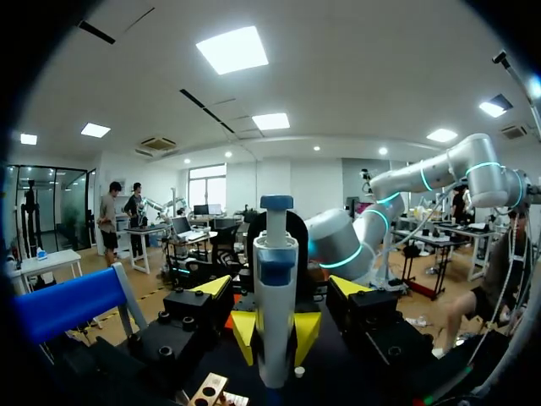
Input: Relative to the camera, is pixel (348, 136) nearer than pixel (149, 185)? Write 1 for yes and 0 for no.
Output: 1
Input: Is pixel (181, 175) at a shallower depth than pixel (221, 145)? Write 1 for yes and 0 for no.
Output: 0
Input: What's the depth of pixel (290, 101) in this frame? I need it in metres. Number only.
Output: 2.31
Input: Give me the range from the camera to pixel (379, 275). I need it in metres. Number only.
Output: 2.09
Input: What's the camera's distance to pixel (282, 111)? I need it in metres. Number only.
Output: 2.63
